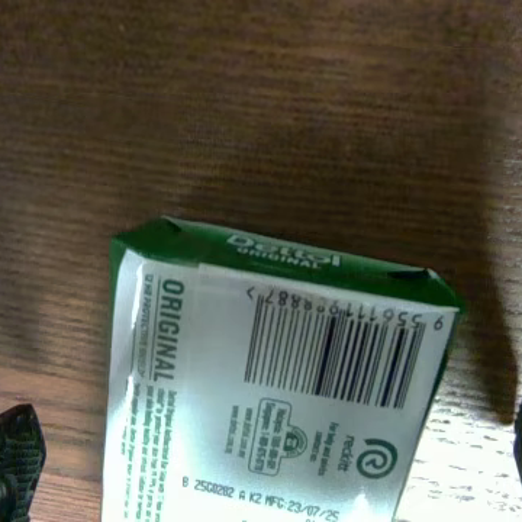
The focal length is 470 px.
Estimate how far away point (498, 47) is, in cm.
8.3
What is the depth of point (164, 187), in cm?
9.6
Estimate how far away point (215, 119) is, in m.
0.091
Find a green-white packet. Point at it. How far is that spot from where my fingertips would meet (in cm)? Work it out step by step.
Where the fingertips would meet: at (265, 432), depth ≈ 9.5 cm
Green-white packet: at (279, 341), depth ≈ 7.2 cm
Ahead = object depth - fingertip depth = 7.2 - 9.5 = -2.3 cm
Right of the fingertips ≈ 0.2 cm
Down from the fingertips ≈ -2.2 cm
Total distance = √(ahead² + right² + down²) = √((-2.3)² + 0.2² + (-2.2)²) = 3.2 cm
